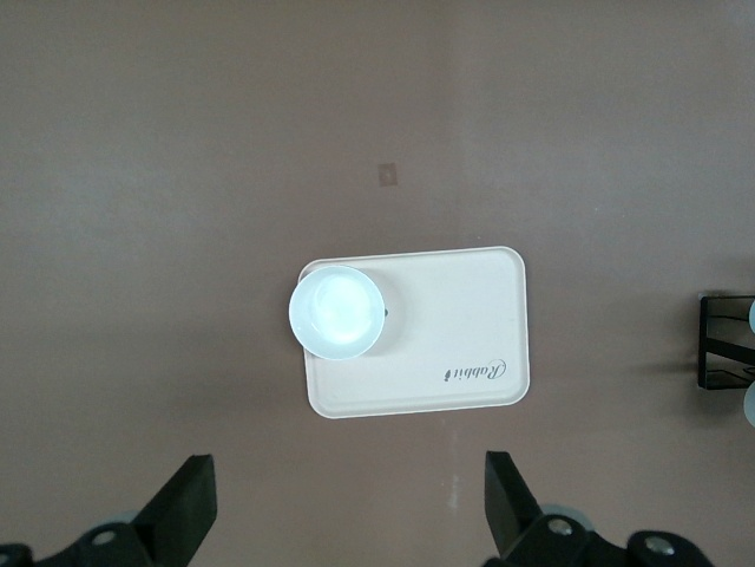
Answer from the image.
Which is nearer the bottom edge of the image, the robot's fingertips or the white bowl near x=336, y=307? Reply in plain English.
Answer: The robot's fingertips are closer to the bottom edge than the white bowl near x=336, y=307.
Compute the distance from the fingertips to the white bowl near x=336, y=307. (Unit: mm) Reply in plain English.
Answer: It measures 442 mm.
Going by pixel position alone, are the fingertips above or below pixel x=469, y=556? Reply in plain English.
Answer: In the photo, the fingertips are above pixel x=469, y=556.
